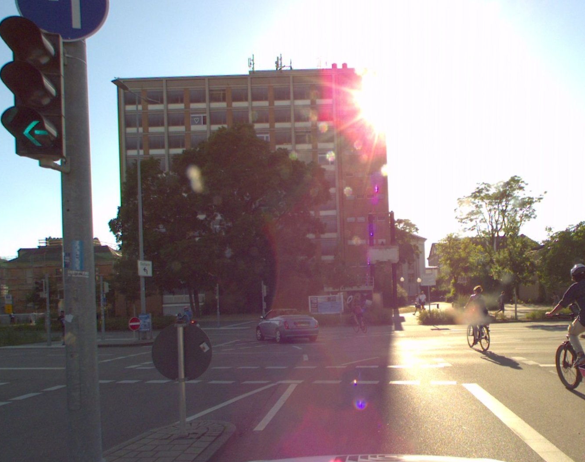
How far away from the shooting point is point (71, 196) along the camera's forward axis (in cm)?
339

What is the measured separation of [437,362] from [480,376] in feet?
5.97

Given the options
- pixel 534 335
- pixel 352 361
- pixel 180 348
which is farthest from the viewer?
pixel 534 335

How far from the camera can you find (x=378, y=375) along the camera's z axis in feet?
25.0

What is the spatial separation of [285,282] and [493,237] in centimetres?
3188

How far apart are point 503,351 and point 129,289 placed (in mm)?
34044

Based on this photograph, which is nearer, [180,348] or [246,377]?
[180,348]

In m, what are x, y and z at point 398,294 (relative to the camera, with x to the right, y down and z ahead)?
(12.73, 7.40, 49.44)

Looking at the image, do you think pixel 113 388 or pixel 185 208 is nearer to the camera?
pixel 113 388

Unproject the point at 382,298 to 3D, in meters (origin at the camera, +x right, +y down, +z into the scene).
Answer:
(10.76, 7.89, 49.27)

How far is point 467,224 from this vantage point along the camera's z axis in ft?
192

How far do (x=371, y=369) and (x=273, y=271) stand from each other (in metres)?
36.4

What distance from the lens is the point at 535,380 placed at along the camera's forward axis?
6.22 meters

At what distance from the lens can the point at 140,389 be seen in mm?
7942

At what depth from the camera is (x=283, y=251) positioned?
43.6 metres

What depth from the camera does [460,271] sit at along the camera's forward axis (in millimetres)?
64318

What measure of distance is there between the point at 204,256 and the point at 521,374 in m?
35.4

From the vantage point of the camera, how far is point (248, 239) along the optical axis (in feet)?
137

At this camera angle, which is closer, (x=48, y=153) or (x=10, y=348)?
(x=48, y=153)

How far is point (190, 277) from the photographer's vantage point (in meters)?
42.5

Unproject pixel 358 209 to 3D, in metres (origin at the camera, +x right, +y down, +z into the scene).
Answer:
(10.83, -3.30, 69.18)

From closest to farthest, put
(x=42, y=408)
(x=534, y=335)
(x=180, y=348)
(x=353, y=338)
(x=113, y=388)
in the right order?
(x=180, y=348) < (x=42, y=408) < (x=113, y=388) < (x=534, y=335) < (x=353, y=338)

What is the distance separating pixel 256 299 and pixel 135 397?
40.1 metres
